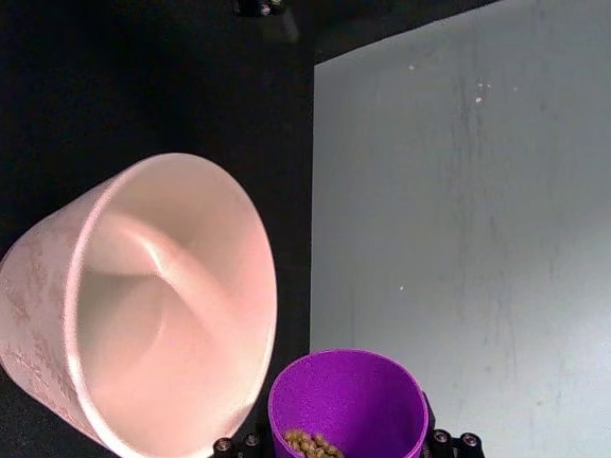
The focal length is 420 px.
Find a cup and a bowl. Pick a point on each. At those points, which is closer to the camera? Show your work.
Cup: at (347, 408), depth ≈ 16.6 cm
Bowl: at (155, 307), depth ≈ 24.4 cm
Comparison: 16.6 < 24.4
Closer: cup
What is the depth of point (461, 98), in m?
0.725
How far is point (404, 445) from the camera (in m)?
0.154
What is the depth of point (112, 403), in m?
0.204
